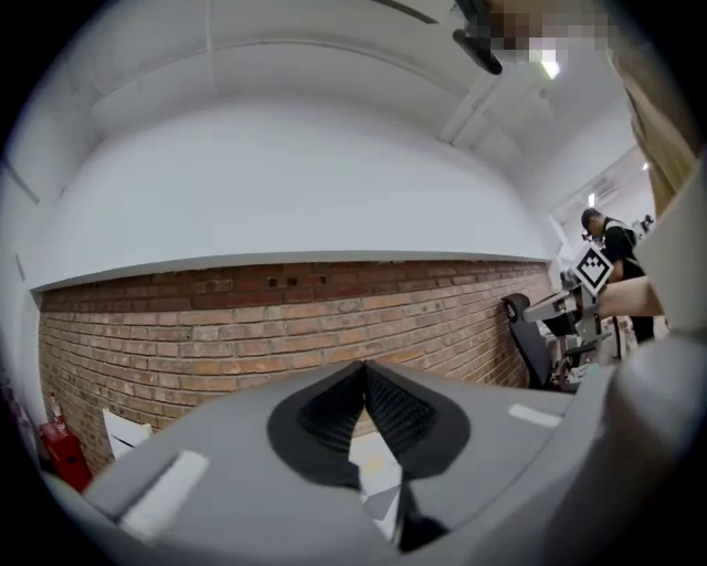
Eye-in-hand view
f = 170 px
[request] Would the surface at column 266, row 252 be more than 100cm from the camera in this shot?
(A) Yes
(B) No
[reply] (B) No
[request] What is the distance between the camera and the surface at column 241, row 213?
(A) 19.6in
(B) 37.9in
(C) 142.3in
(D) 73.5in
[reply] (A) 19.6in
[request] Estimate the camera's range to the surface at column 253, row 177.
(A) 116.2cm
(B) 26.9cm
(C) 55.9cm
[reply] (C) 55.9cm
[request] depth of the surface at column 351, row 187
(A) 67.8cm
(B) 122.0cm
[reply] (A) 67.8cm
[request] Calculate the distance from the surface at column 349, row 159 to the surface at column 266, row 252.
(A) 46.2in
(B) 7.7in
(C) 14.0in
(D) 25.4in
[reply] (D) 25.4in
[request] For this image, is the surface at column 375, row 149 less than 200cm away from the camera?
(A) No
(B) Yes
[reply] (B) Yes
